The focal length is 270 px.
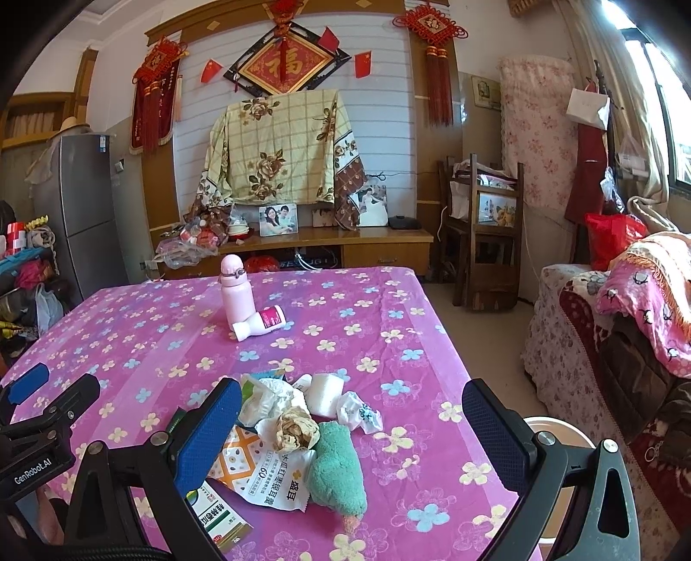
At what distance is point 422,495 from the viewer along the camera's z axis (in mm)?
236

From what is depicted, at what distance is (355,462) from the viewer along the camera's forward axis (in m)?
0.254

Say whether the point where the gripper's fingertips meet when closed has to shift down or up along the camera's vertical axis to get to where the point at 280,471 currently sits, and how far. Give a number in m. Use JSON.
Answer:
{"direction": "down", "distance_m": 0.152}

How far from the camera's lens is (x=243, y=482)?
0.234m

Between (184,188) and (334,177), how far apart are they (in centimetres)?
114.5

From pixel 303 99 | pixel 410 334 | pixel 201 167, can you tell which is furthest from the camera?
pixel 201 167

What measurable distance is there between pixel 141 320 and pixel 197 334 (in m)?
0.272

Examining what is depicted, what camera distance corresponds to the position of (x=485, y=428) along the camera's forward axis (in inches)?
3.31

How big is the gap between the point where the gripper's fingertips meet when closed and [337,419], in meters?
0.232

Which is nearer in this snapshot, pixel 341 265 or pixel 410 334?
pixel 410 334

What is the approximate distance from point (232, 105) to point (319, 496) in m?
1.940

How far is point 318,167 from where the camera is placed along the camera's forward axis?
4.879ft

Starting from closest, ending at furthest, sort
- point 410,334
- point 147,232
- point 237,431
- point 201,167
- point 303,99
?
point 237,431 < point 410,334 < point 303,99 < point 201,167 < point 147,232

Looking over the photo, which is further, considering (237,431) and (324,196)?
(324,196)

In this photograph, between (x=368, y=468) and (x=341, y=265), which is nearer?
(x=368, y=468)

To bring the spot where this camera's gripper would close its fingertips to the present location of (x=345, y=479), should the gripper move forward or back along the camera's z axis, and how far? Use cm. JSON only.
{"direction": "forward", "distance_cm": 9.1}

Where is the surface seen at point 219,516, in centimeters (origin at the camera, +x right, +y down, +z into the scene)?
(-13.3, 21.6, 18.6)

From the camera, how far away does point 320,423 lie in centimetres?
31.2

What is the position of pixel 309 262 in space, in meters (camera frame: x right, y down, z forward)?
(-0.248, -0.282, 1.675)

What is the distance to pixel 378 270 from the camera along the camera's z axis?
0.863 metres

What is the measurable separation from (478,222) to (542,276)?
2.103 ft

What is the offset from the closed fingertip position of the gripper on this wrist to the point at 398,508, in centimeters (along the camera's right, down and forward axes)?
(5.4, 18.2, 9.6)

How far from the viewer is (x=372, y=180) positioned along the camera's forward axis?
1.637 metres

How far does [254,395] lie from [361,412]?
135mm

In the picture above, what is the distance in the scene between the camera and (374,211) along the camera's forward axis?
1.704m

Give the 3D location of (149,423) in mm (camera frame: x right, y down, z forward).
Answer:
(-322, 189, 312)

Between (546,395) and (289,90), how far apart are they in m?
2.184
